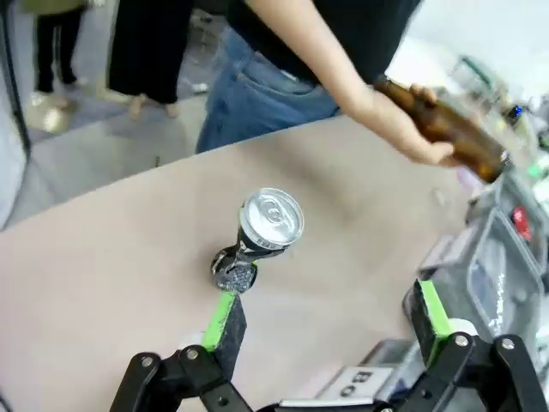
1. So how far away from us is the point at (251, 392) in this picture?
28.2 cm.
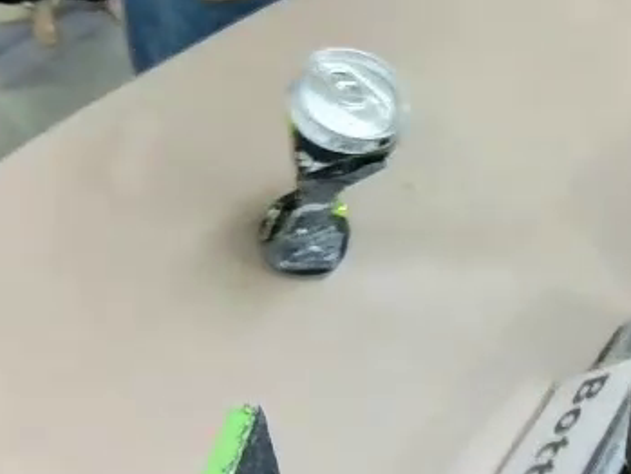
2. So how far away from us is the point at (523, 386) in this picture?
35.8 cm.
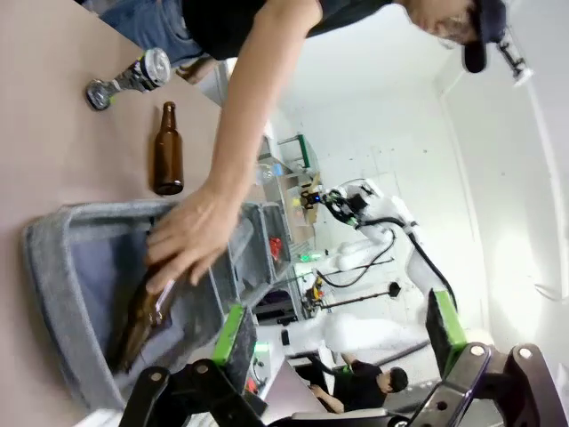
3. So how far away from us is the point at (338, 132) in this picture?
342.7 cm.
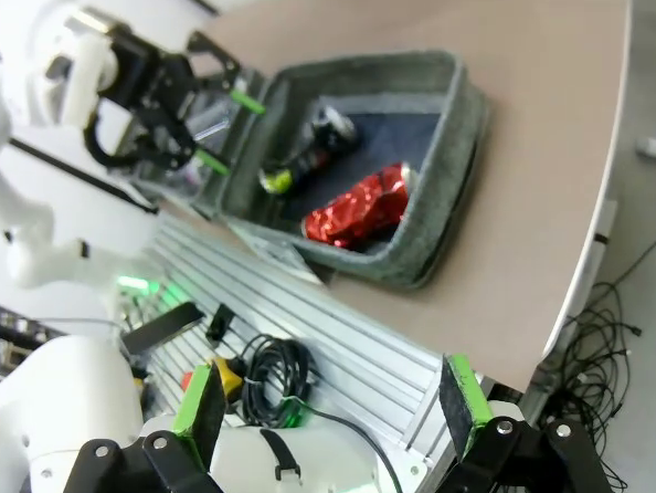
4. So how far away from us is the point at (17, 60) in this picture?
27.8 cm.
